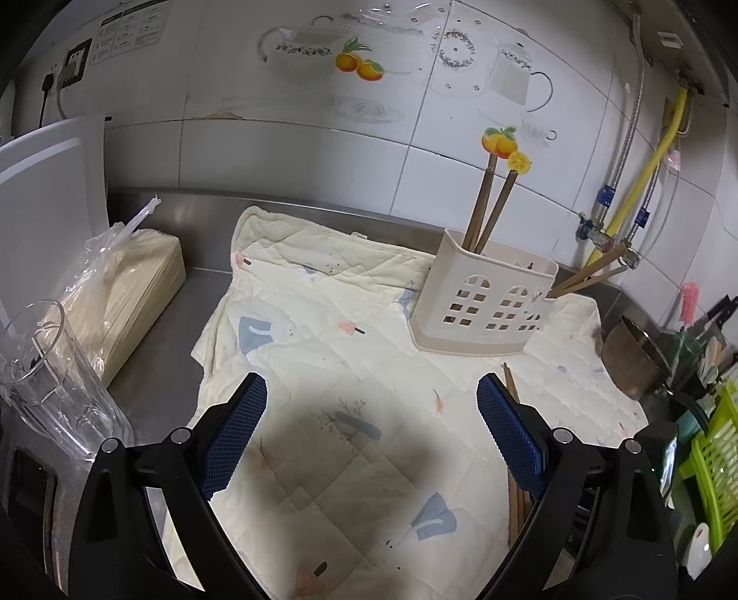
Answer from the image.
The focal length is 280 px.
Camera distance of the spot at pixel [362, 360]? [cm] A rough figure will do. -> 32 cm.
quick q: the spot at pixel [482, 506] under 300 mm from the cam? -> Yes.
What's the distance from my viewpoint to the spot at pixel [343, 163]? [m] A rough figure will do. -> 0.35 m.
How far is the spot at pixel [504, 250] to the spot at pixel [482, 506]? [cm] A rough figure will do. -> 31 cm.
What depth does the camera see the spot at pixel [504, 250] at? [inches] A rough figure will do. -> 14 in.
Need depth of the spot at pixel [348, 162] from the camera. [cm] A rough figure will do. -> 35 cm.
